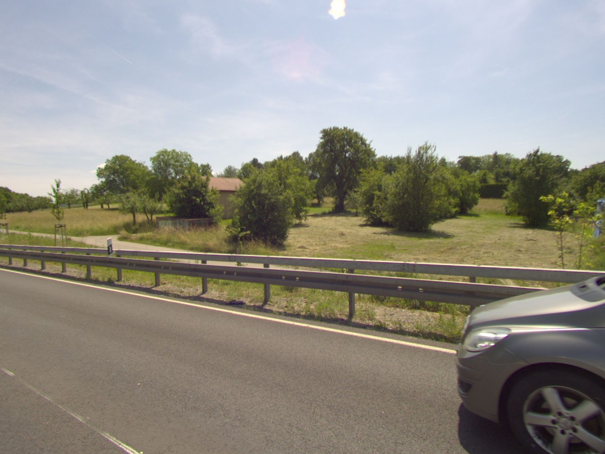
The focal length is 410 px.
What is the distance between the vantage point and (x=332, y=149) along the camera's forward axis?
69.3 meters

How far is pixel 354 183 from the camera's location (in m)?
69.5

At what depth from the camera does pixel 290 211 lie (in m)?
28.5

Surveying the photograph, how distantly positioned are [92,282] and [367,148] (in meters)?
67.0

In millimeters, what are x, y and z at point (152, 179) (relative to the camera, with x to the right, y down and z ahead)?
(-28898, -8978, 77033)

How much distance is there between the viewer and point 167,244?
30424 mm

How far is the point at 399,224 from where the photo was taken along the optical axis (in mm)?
39167

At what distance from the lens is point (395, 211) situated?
3807 centimetres

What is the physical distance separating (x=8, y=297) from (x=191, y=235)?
2084 cm

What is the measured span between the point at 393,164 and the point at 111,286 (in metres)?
33.3

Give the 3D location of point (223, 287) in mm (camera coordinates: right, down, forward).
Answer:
(-2064, 1539, 10625)

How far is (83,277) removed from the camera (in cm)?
1339

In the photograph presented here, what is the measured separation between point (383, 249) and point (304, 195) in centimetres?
2024

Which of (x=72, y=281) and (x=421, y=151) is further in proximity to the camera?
(x=421, y=151)

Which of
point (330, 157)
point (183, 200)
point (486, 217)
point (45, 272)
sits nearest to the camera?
point (45, 272)

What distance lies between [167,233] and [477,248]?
24.1 m

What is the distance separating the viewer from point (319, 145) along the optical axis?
70.3 meters

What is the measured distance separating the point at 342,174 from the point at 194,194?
36.5 meters

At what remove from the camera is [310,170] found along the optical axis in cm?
7675

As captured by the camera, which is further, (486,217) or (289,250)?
(486,217)

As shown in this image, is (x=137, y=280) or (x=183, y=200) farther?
(x=183, y=200)

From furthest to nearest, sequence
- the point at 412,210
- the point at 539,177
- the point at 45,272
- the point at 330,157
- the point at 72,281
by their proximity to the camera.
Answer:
the point at 330,157
the point at 539,177
the point at 412,210
the point at 45,272
the point at 72,281

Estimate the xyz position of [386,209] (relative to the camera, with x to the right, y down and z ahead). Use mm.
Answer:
(7609, -1530, 38024)
